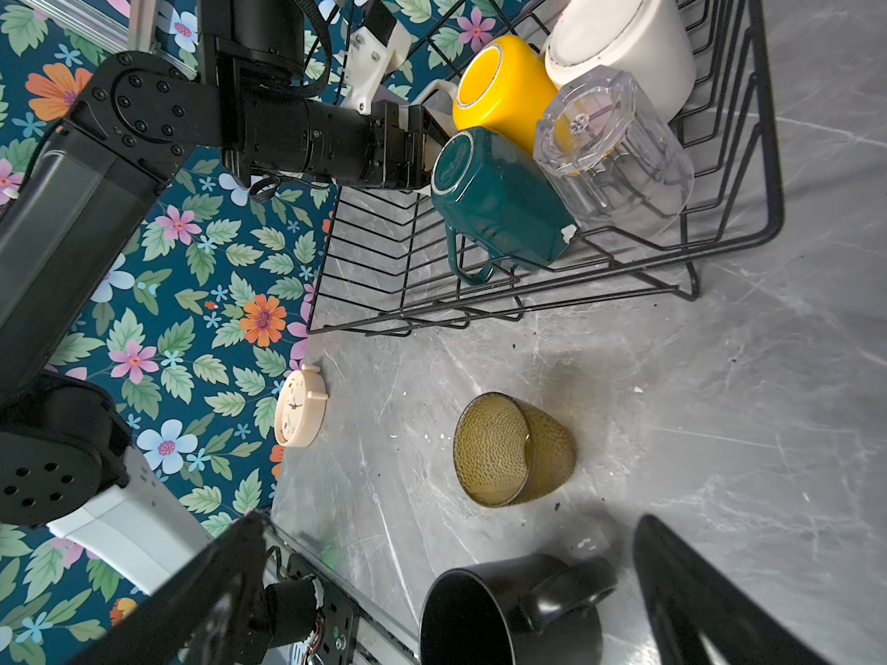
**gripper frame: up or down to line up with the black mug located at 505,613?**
down

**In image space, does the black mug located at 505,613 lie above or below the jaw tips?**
below

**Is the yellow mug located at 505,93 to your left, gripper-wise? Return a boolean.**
false

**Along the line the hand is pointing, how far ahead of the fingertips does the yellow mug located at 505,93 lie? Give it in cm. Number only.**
26.8

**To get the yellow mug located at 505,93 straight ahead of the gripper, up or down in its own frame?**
up

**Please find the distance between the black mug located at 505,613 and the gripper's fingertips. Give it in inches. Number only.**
6.3

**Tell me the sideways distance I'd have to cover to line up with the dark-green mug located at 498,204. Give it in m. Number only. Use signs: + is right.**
0.043

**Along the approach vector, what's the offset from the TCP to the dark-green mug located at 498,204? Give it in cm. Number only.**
21.8

